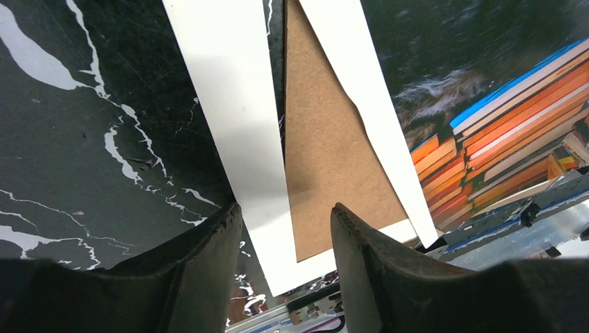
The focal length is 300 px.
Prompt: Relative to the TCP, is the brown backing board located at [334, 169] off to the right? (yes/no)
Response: yes

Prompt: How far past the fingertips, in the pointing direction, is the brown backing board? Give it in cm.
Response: 1.6

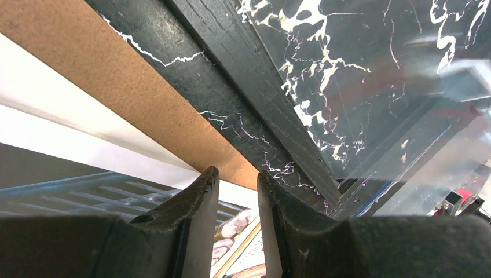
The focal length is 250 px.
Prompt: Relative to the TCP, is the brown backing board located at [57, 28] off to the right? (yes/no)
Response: no

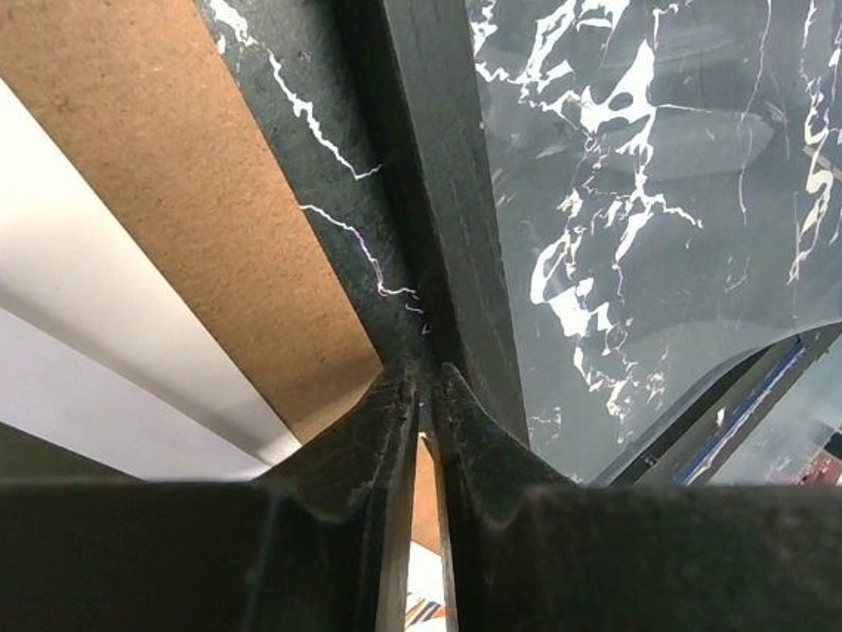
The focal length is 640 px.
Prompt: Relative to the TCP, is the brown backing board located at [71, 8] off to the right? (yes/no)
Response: no

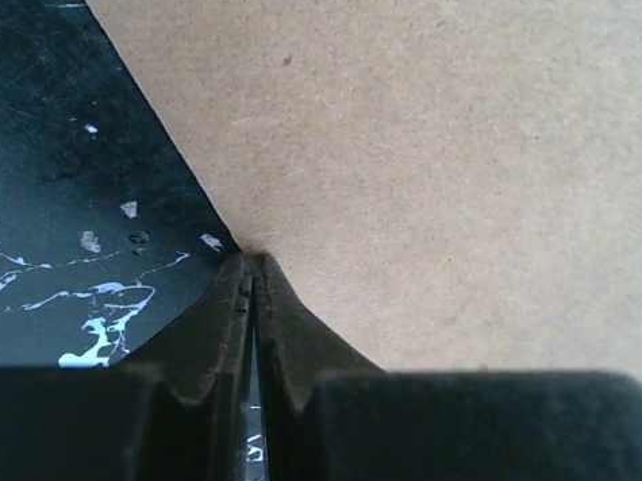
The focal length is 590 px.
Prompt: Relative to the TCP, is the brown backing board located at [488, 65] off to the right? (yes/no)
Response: yes

